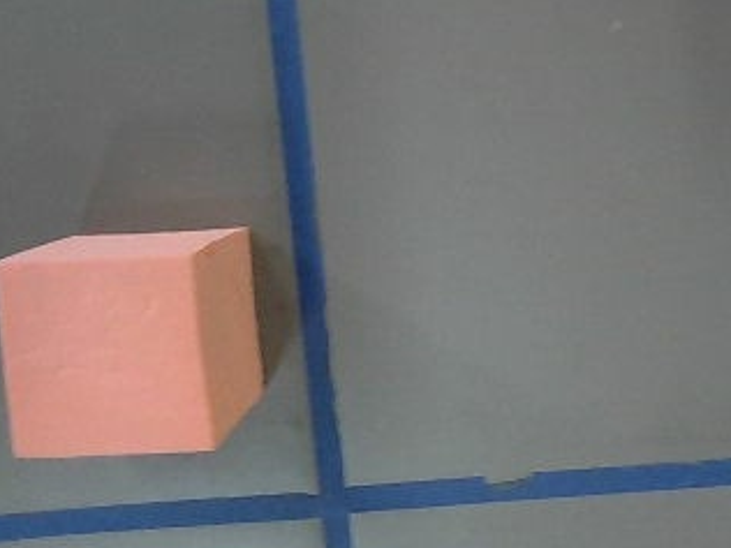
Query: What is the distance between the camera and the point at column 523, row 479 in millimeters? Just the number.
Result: 372
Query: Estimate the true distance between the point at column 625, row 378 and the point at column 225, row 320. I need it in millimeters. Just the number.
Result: 135
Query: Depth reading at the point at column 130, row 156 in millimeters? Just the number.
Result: 369
